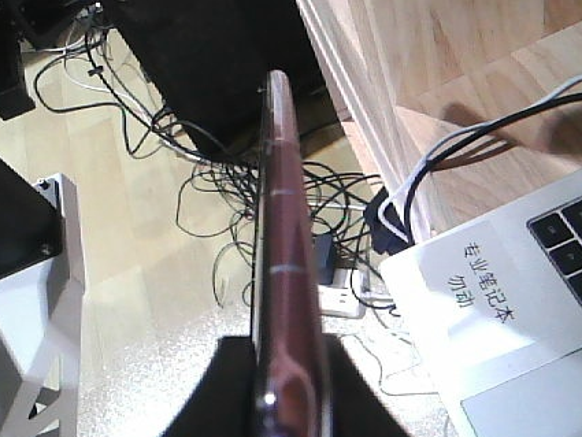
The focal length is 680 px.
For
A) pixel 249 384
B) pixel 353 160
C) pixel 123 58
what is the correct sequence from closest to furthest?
pixel 249 384 → pixel 353 160 → pixel 123 58

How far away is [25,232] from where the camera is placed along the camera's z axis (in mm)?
483

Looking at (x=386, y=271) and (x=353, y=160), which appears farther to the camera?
(x=353, y=160)

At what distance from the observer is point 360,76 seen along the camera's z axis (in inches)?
22.49

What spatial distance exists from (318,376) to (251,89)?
1430mm

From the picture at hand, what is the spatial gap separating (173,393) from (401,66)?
980 millimetres

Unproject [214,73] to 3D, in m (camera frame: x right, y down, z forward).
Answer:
(-0.159, -0.305, 1.423)

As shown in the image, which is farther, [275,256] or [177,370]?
[177,370]

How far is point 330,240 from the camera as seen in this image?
1306 mm

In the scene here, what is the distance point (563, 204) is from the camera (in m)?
0.399

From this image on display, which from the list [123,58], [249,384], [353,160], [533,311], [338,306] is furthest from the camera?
[123,58]

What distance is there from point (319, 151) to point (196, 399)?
1419 millimetres

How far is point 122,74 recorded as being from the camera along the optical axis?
183.8 centimetres

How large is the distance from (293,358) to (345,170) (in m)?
1.367

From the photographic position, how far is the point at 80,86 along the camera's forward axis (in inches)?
72.94

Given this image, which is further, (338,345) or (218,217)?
(218,217)

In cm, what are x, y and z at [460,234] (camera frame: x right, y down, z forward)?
(10.3, 1.0, 40.9)

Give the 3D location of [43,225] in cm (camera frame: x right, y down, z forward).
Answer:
(-18.7, 0.5, 51.2)

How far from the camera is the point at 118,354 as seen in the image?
1.364 m

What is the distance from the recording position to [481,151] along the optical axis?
449 mm

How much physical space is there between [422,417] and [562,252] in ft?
2.699

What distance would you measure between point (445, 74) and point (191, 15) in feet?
3.044

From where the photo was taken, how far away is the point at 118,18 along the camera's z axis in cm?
126.4
